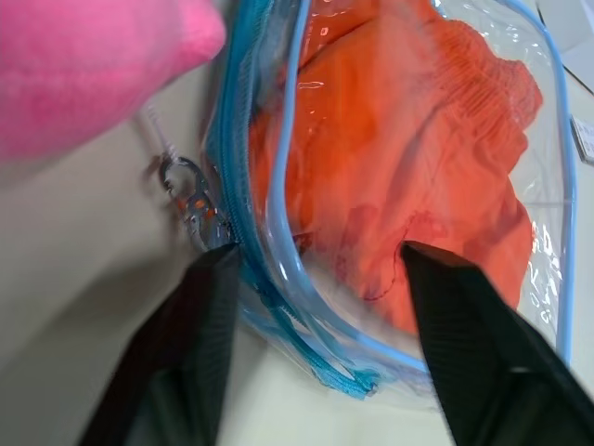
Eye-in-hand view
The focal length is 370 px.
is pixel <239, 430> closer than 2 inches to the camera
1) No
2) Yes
1)
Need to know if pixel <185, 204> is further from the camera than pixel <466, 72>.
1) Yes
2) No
2)
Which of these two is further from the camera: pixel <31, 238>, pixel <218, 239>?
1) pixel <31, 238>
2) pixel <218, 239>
2)
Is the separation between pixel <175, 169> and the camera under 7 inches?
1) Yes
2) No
1)
